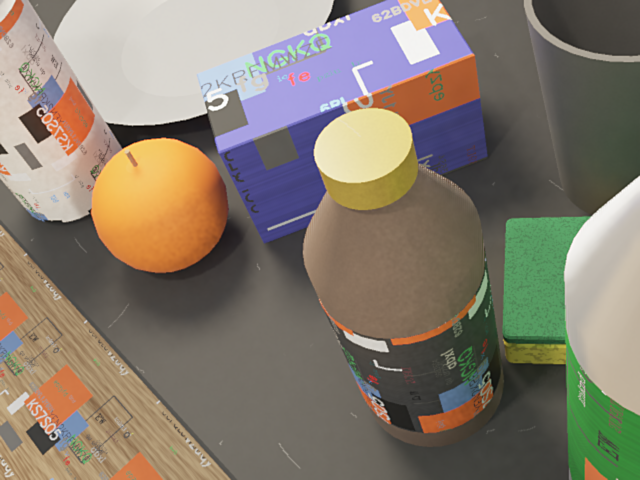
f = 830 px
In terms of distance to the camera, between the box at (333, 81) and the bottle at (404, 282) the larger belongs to the box.
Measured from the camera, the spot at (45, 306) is 147.2 cm away.
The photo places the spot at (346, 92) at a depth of 39.1 cm.
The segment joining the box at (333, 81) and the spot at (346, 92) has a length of 1.1 cm.
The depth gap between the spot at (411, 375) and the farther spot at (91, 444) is 97.8 cm.
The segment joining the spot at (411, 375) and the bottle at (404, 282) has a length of 5.3 cm.
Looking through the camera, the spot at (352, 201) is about 25.2 cm away.
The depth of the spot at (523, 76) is 47.1 cm.
